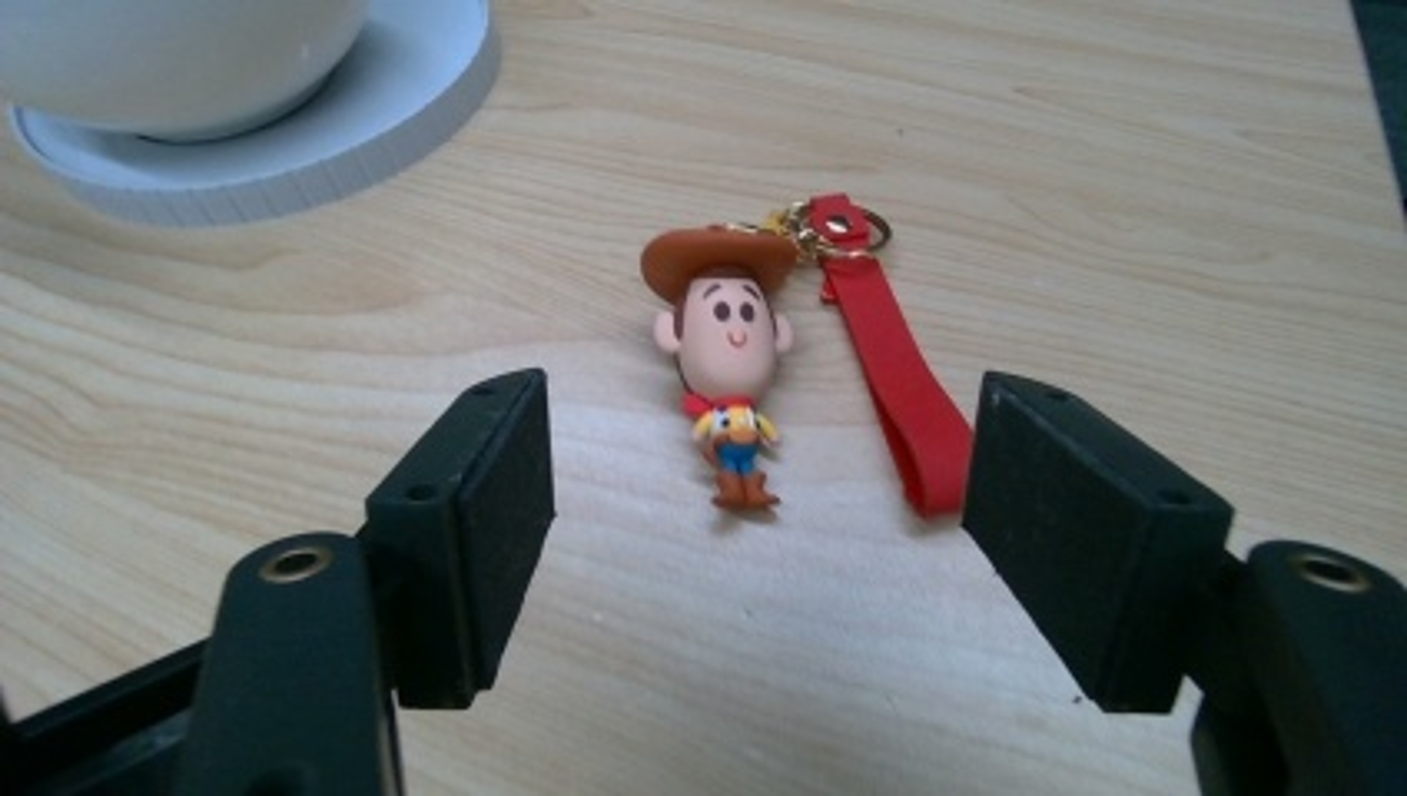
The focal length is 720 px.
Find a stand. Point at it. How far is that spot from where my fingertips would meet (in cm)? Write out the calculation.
Where the fingertips would meet: at (759, 439), depth: about 11.2 cm
Stand: at (333, 127), depth: about 23.6 cm
Ahead = object depth - fingertip depth = 23.6 - 11.2 = 12.4 cm
Right of the fingertips: about -13.0 cm
Down from the fingertips: about -9.6 cm
Total distance = sqrt(ahead^2 + right^2 + down^2) = sqrt(12.4^2 + (-13.0)^2 + (-9.6)^2) = 20.4 cm
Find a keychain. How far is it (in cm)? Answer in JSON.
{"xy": [731, 356], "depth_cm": 17.2}
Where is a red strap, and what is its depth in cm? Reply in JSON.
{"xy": [897, 383], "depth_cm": 18.2}
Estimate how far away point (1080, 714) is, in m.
0.147
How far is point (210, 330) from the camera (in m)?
0.207
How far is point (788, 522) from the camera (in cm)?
17.1
